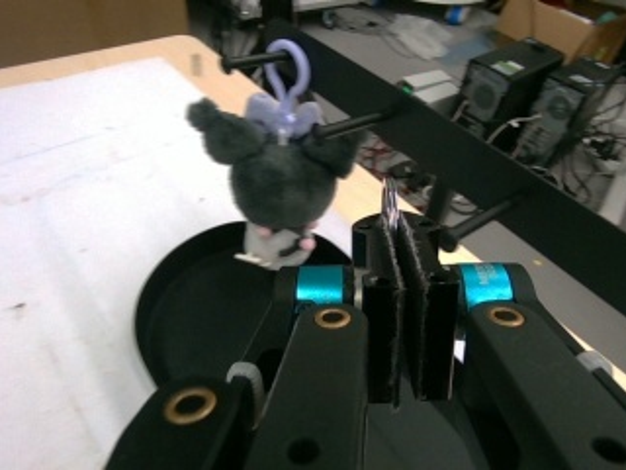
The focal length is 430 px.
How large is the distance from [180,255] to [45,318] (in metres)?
0.098

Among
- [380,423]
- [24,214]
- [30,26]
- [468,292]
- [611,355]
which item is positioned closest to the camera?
[468,292]

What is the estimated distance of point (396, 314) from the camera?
0.240 feet

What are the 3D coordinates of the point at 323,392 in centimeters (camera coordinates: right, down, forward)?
(0.1, 1.9, 5.2)

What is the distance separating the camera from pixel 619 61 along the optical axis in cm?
217.5

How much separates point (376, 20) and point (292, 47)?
99.08 inches

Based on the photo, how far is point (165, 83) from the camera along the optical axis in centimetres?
52.9

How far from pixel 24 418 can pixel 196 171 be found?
242mm

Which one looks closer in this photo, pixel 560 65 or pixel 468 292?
pixel 468 292

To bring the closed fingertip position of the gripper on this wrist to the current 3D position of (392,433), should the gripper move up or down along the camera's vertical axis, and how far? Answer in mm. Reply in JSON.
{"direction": "down", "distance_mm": 118}

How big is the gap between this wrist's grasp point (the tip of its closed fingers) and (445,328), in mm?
39

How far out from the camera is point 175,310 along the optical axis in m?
0.316

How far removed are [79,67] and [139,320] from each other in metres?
0.424

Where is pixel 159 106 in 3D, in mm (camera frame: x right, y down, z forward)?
(-172, -145, 494)

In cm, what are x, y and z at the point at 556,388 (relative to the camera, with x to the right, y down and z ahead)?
(2.9, 1.8, 4.8)

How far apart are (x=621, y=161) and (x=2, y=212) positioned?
6.480 ft

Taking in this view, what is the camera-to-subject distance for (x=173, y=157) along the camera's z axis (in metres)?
0.436

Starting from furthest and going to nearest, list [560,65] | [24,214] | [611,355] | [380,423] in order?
[560,65] > [611,355] > [24,214] > [380,423]

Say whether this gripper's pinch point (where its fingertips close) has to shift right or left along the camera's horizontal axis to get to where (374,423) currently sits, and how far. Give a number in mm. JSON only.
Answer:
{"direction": "right", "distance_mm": 22}

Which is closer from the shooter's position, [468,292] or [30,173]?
[468,292]

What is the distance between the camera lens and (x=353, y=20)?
7.847ft

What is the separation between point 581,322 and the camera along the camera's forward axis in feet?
3.697

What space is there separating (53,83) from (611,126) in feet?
7.062

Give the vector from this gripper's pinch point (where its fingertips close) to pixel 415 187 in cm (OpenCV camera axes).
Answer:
(33.5, -17.2, 131.9)

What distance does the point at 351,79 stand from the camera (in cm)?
19.0

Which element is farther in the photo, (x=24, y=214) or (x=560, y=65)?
(x=560, y=65)

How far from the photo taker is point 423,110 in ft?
0.539
